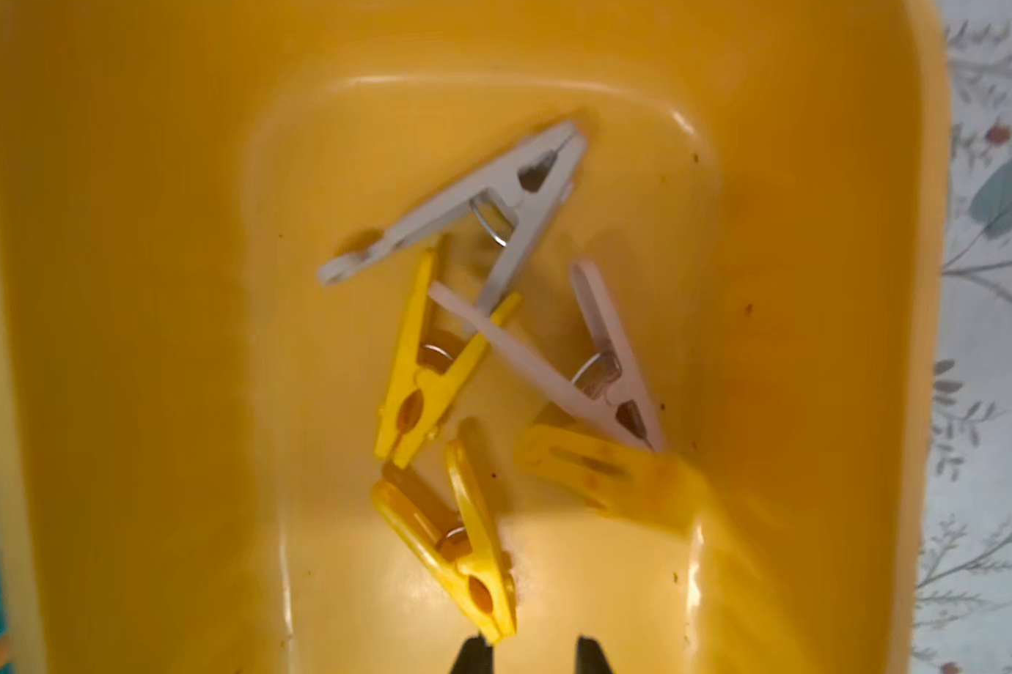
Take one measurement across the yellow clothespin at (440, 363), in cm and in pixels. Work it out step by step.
True size: about 2.2 cm
Opposite edges: (396, 352), (473, 372)
Apparent size = sqrt((473 - 396)^2 + (372 - 352)^2) = 80 px
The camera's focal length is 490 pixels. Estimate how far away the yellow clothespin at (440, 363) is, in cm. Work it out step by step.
Depth = focal length * true size / apparent size = 490 * 2.2 / 80 = 13.5 cm
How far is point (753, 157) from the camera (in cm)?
13.1
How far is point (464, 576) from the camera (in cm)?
14.5
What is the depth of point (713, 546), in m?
0.156
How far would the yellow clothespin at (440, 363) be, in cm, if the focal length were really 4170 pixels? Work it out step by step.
Depth = focal length * true size / apparent size = 4170 * 2.2 / 80 = 114.7 cm
